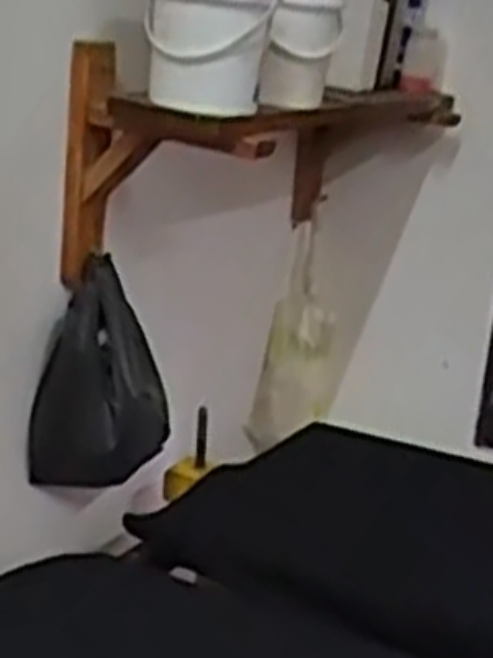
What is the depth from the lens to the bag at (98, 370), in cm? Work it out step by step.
Edges: (95, 254), (95, 489)
Physical span across the view ≈ 25.4 cm
Apparent span = 489 − 254 = 235 px
Focal length ≈ 1230 px
Distance = focal length × physical span ÷ apparent span = 1230 × 25.4 ÷ 235 = 132.9 cm
